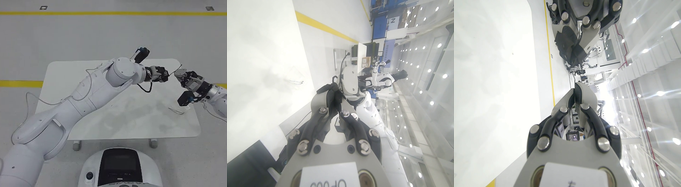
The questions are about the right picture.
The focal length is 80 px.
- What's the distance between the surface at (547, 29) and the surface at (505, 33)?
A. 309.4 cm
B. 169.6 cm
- A.
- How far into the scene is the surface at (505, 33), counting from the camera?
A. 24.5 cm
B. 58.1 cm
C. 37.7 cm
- C.
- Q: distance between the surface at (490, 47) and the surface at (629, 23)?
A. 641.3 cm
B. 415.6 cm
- A.
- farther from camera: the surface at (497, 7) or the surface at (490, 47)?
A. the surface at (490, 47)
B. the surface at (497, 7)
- B.
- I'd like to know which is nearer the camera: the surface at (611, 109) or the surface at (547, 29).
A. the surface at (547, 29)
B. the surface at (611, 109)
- A.
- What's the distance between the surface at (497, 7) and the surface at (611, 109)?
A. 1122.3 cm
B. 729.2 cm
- B.
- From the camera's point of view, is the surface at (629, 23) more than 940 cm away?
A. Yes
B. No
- B.
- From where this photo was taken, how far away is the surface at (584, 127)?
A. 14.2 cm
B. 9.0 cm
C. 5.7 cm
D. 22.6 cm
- B.
